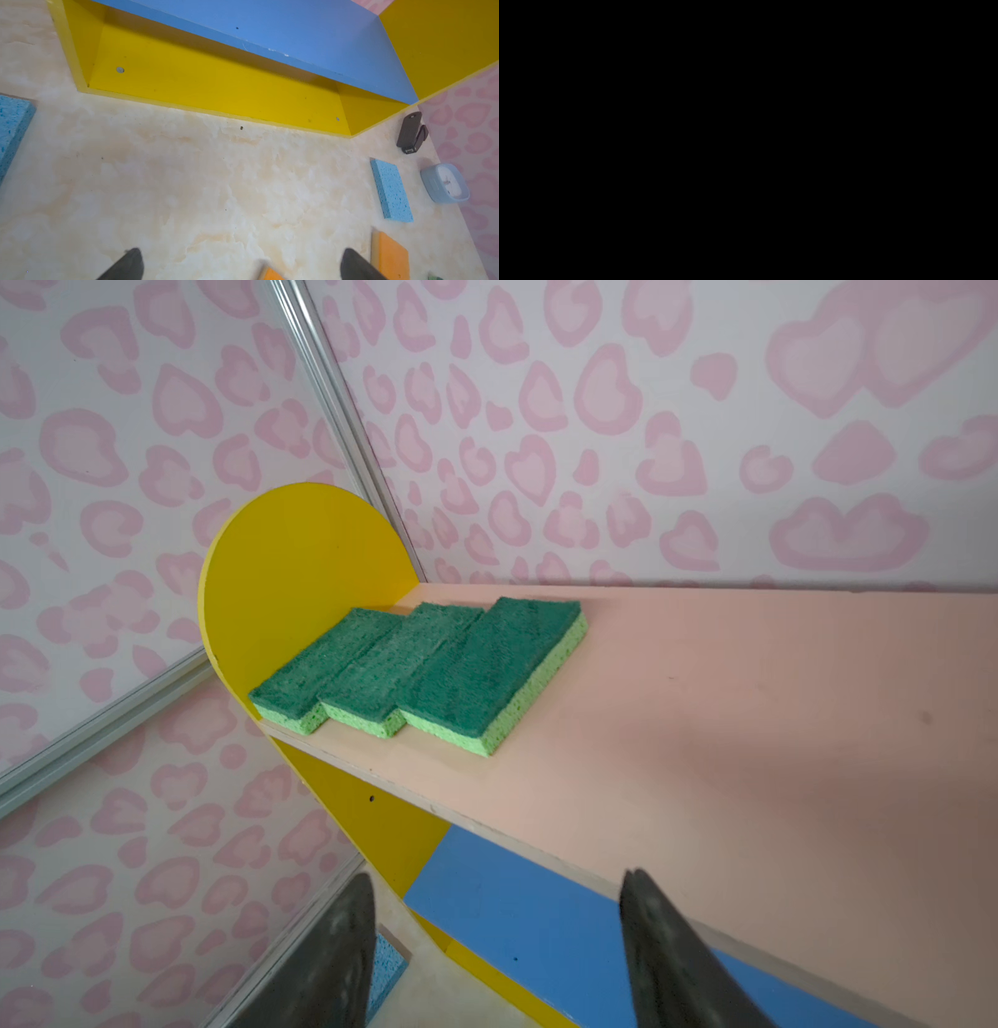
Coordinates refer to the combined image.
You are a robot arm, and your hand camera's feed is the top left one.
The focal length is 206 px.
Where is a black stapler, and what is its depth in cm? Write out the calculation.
Pixel: (412, 133)
Endpoints: (400, 129), (427, 136)
Size in pixels = sqrt((427 - 400)^2 + (136 - 129)^2) = 28 px
True size: about 8.0 cm
Depth = focal length * true size / size in pixels = 206 * 8.0 / 28 = 58.9 cm
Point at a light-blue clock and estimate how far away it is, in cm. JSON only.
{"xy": [446, 182], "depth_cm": 50.9}
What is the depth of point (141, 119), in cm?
28.6
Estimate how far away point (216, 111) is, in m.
0.331
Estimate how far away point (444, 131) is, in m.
0.668
